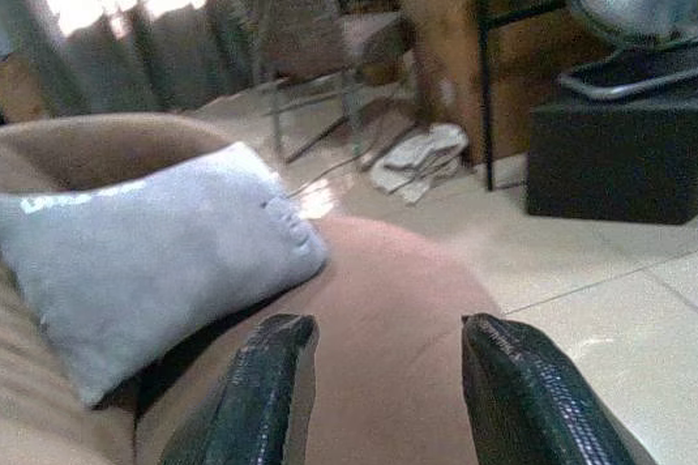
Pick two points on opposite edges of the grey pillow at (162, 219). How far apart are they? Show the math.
Physical size ≈ 36.3 cm
Opposite edges: (26, 301), (261, 161)
Size in the image = √((261 - 26)² + (301 - 161)²) = 274 px
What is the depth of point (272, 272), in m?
0.726
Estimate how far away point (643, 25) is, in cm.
114.5
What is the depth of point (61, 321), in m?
0.581
